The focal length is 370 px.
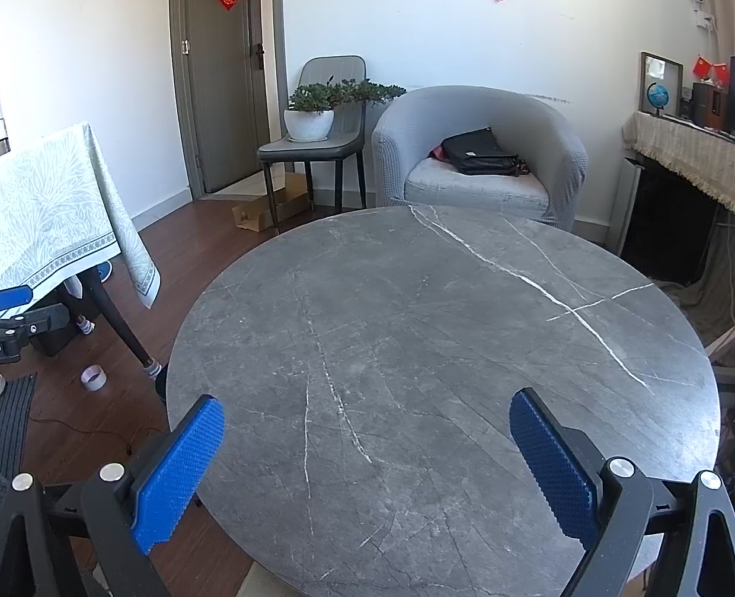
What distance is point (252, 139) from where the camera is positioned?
259.0 centimetres

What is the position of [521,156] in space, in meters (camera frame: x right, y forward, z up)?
(0.583, 1.212, 0.530)

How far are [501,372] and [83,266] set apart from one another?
728 mm

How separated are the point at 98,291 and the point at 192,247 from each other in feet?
3.296

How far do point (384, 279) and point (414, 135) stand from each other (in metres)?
1.043

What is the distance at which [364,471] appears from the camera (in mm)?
179

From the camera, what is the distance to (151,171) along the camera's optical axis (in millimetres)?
1888

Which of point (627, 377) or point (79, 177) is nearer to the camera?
point (627, 377)

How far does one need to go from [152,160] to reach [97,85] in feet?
2.104

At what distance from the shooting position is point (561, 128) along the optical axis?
0.997m

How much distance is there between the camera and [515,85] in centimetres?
131.9

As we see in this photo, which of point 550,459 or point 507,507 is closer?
point 550,459

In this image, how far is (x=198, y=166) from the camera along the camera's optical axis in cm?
220.8

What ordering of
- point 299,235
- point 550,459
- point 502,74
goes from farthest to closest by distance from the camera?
point 502,74, point 299,235, point 550,459

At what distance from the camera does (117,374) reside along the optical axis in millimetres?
916

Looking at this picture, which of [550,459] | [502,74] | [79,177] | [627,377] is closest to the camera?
[550,459]

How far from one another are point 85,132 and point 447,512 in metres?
0.793

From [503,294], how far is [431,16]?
1573 millimetres

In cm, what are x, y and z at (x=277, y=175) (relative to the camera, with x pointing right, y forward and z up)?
(-68.8, 262.6, 93.8)

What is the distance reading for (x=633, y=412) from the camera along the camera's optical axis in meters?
0.190

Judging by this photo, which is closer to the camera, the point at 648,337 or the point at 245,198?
the point at 648,337

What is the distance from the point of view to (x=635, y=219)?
47.11 inches

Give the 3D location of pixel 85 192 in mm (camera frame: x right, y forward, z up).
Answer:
(-535, 516, 197)
